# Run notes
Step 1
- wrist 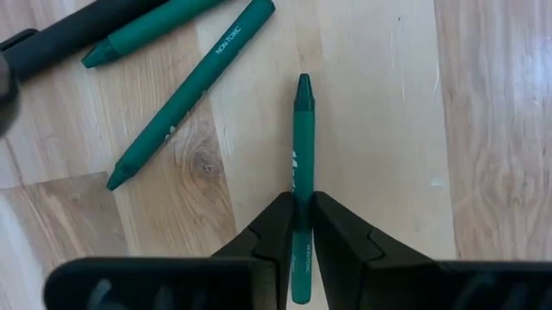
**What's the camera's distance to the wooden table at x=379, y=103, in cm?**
10.2

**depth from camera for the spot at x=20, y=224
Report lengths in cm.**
10.4

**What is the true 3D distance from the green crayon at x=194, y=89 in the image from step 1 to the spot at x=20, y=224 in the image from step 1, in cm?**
8.5

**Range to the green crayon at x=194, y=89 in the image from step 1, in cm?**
9.4

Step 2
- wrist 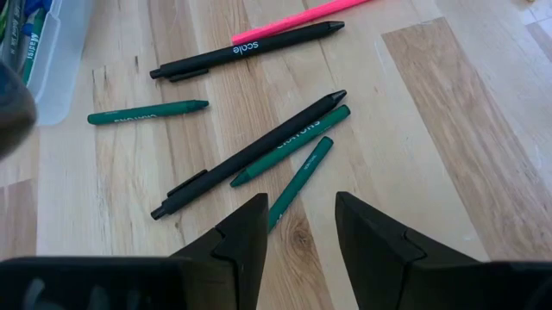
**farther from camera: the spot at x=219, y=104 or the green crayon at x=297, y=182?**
spot at x=219, y=104

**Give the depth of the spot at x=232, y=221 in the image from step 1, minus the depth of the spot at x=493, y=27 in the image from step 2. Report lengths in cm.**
-8.3

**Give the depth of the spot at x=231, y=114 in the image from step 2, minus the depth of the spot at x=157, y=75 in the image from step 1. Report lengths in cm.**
9.7

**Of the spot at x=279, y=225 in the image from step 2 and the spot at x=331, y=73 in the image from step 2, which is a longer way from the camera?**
spot at x=331, y=73 in the image from step 2

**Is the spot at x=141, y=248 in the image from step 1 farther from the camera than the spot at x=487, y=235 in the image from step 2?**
Nope

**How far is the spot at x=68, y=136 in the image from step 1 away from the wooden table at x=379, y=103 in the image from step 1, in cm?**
11.3

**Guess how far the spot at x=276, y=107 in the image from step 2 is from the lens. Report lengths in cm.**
19.1

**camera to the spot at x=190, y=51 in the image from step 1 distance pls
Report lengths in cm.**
9.5

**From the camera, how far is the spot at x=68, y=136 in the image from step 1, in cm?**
9.9

